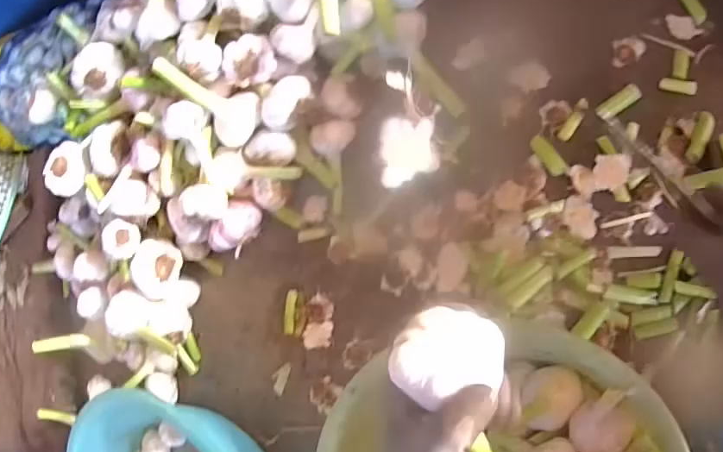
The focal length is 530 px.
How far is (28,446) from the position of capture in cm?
87.2

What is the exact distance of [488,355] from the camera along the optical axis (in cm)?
26.3

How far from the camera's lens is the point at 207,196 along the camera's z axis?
0.587m

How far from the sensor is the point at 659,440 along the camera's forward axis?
13.59 inches

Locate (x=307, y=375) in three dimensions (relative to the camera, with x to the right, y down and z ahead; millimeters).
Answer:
(-67, 176, 622)

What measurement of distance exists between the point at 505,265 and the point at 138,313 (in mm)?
456

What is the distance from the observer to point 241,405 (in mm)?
672

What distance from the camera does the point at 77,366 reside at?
2.817 feet

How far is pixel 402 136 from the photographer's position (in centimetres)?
32.2

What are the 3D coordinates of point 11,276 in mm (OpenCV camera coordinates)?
(-713, 54, 906)

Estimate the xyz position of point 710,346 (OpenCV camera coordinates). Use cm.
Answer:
(33.2, 10.3, 42.0)

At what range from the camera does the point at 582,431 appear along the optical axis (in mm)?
390

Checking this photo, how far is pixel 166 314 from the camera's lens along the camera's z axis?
2.137 feet
